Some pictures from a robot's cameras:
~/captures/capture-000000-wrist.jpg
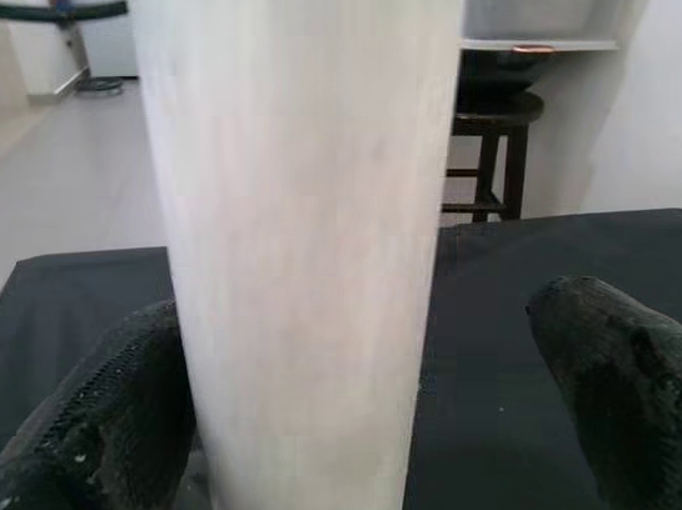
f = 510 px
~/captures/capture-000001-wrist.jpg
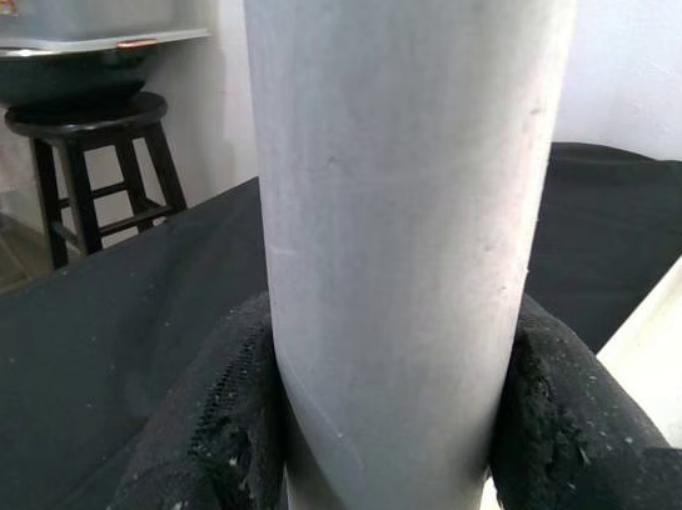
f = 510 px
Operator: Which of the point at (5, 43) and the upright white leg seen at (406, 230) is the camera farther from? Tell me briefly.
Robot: The point at (5, 43), I'd say.
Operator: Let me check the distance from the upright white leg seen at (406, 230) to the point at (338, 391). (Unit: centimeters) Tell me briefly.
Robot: roughly 2.3cm
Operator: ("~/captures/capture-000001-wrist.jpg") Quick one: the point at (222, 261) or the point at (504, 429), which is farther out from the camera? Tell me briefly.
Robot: The point at (222, 261), by depth.
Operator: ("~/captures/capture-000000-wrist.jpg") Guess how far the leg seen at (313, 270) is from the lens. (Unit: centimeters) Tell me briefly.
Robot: Roughly 5.5cm from the viewpoint.
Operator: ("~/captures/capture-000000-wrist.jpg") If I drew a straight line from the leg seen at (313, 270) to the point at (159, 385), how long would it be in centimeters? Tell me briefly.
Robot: Approximately 3.3cm.
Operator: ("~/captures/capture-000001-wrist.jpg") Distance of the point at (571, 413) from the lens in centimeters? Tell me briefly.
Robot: Maybe 6.2cm.
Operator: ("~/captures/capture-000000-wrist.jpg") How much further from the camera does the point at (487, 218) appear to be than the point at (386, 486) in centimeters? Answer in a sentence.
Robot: My estimate is 103.3cm.
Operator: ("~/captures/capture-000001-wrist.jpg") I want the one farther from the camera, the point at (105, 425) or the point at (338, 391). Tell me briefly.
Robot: The point at (105, 425), by depth.
